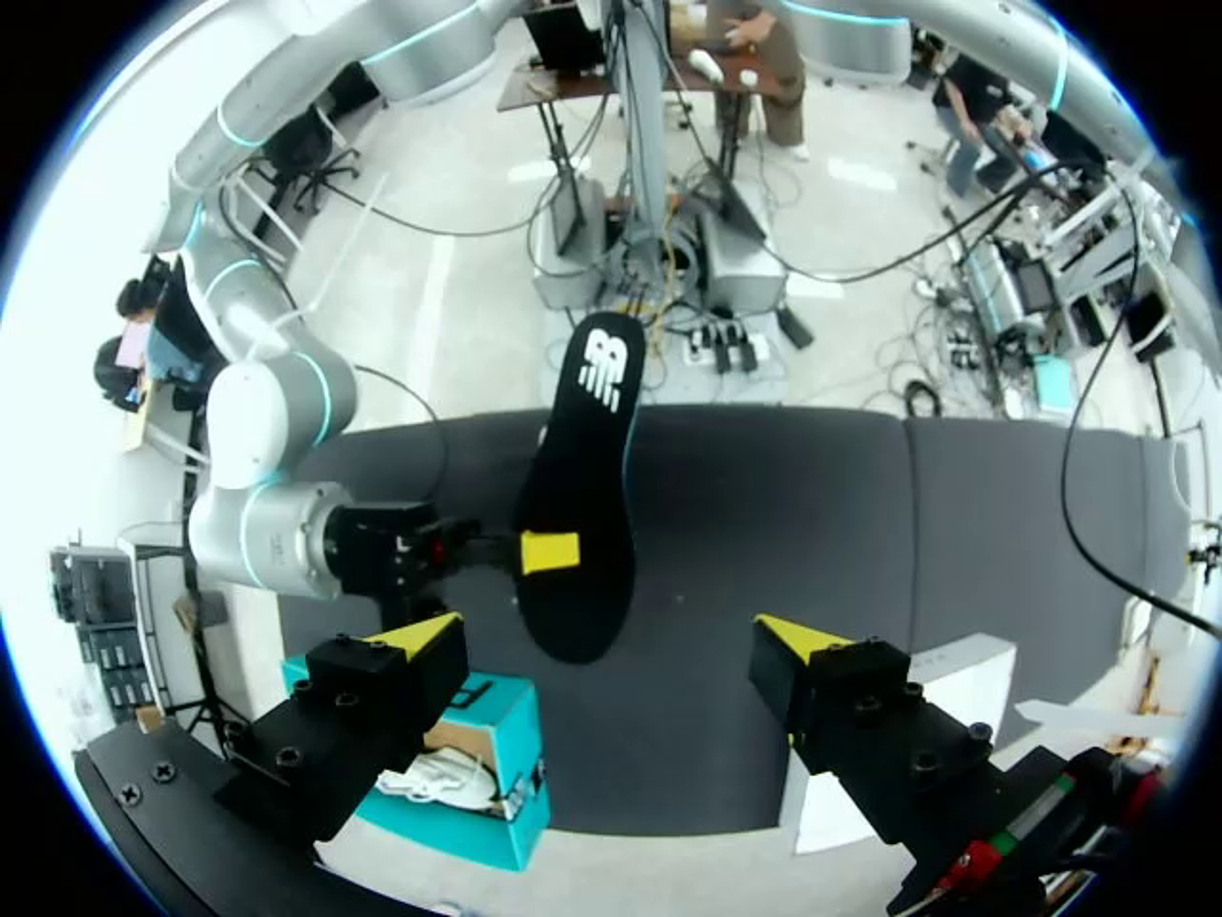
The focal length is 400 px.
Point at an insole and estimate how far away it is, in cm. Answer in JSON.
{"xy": [575, 606], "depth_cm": 27.7}
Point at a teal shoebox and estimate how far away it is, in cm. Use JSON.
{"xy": [489, 721], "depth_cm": 39.2}
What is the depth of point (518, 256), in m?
1.507
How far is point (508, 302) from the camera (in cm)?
147.2
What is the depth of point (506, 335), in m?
1.449
